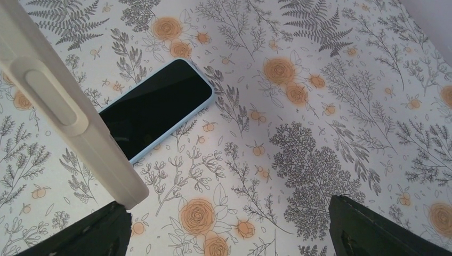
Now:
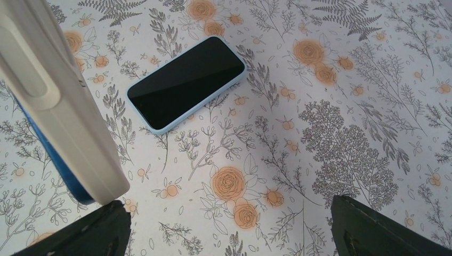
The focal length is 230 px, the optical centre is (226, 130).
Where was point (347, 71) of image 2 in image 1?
[318, 90]
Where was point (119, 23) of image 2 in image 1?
[78, 46]
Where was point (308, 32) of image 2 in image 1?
[279, 49]
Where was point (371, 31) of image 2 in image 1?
[343, 46]
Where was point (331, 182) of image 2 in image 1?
[303, 208]
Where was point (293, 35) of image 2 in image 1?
[264, 53]
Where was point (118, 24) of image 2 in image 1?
[77, 47]
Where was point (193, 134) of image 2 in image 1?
[160, 165]
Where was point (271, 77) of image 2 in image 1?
[240, 99]
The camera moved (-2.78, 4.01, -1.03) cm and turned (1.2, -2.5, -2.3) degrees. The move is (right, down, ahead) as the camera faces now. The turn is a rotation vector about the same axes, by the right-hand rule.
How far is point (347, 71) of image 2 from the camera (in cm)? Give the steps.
Match in image 1: (318, 90)
Lens distortion: small
Corrected for the turn = (318, 90) rotated by (-1.2, 2.5, 2.3) degrees = (331, 98)
Shift in y = 98 - 71 = 27 px
Pixels from centre = 98 - 130 = -32 px
Depth = (focal length · move down - pixels from centre · move ahead) / shift = (230 · 4.01 - (-32) · (-1.03)) / 27 = (922.3 - 32.96) / 27 = 889.34 / 27 = 32.9 cm
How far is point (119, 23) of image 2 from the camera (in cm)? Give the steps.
Match in image 1: (78, 46)
Lens distortion: small
Corrected for the turn = (78, 46) rotated by (-1.2, 2.5, 2.3) degrees = (96, 48)
Shift in y = 48 - 23 = 25 px
Pixels from centre = 48 - 130 = -82 px
Depth = (focal length · move down - pixels from centre · move ahead) / shift = (230 · 4.01 - (-82) · (-1.03)) / 25 = (922.3 - 84.46) / 25 = 837.84 / 25 = 33.5 cm
